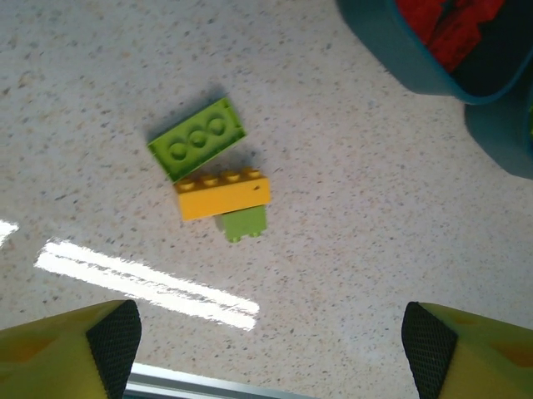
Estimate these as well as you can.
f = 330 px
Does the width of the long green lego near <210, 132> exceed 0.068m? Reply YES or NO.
NO
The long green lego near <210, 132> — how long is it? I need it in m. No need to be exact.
0.06m
